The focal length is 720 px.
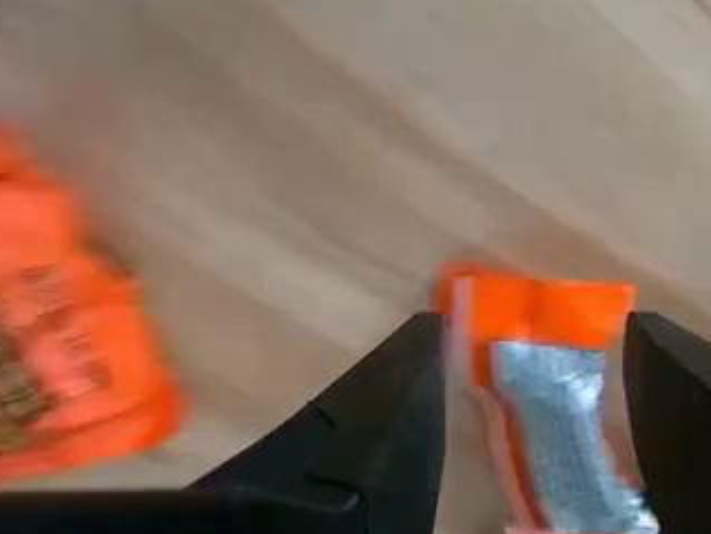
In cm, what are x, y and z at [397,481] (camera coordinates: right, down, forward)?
(0.4, 2.0, 7.0)

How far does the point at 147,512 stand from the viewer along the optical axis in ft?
0.122

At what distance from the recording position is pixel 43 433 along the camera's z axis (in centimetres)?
15.7

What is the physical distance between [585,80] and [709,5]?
27 millimetres

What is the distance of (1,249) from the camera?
13.4 cm

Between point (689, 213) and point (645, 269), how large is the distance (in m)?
0.016

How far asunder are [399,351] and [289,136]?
0.065 meters

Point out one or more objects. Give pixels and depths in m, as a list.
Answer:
- orange candy (545, 406): 0.143 m

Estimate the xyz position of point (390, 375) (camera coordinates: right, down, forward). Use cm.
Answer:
(0.4, 1.2, 8.3)

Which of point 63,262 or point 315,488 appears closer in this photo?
point 315,488

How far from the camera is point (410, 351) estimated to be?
9.0 centimetres

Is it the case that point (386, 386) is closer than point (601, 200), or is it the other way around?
point (386, 386)

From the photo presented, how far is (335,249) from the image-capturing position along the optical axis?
154 millimetres

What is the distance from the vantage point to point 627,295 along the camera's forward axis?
14.0 centimetres

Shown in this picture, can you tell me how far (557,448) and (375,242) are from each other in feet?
0.188

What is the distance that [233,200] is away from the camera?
14.9 centimetres

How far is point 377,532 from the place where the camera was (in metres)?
0.064
